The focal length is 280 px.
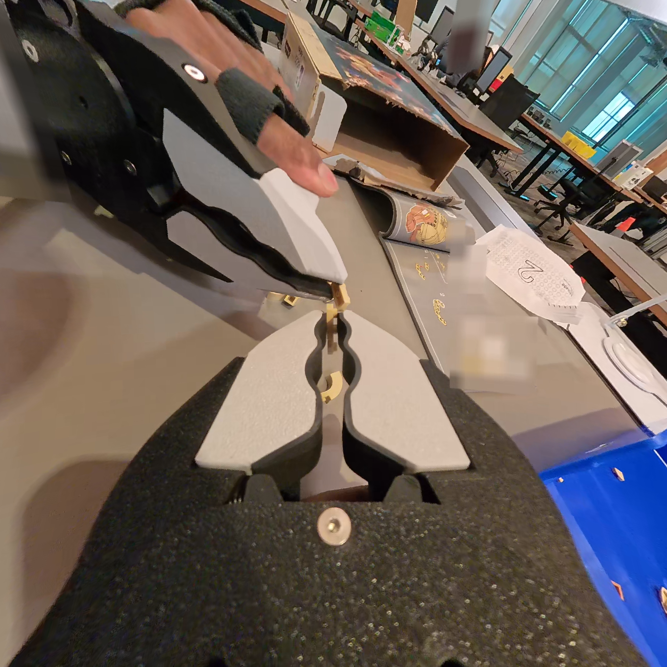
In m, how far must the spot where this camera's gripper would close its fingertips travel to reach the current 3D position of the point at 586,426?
0.305

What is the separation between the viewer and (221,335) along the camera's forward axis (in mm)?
181

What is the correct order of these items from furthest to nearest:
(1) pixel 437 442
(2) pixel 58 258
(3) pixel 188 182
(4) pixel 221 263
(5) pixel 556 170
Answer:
(5) pixel 556 170
(2) pixel 58 258
(4) pixel 221 263
(3) pixel 188 182
(1) pixel 437 442

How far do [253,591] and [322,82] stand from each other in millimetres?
462

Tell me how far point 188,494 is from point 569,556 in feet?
0.238

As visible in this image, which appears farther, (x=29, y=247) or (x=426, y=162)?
(x=426, y=162)

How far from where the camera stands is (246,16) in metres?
0.153

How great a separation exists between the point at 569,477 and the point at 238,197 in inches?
12.26

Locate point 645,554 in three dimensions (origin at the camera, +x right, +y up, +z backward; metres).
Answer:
(0.239, -0.169, -0.214)

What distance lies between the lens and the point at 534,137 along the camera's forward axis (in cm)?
464.0

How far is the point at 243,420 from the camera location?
7.3 centimetres

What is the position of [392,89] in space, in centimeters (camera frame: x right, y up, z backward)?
(9.3, 38.7, -44.3)

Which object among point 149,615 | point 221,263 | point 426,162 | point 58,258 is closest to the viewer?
point 149,615

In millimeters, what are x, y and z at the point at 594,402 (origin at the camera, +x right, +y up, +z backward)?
(290, -76, -310)

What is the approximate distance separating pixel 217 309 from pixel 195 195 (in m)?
0.083

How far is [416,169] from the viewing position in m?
0.503

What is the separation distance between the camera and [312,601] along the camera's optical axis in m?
0.041

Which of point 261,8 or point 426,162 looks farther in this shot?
point 261,8

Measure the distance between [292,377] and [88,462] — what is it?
109mm

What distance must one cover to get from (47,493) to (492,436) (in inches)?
6.48

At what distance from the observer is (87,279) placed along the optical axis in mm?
166

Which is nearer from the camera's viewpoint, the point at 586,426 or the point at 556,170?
the point at 586,426

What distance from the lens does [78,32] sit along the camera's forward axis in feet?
0.309

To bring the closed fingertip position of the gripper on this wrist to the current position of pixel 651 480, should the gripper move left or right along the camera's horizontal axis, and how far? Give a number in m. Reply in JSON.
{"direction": "right", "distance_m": 0.305}

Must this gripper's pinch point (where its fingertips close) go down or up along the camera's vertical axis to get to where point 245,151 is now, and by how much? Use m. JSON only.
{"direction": "up", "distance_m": 0.057}

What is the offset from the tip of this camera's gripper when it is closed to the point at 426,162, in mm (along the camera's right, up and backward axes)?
(173, 307, -375)

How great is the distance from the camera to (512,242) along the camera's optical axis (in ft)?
1.414
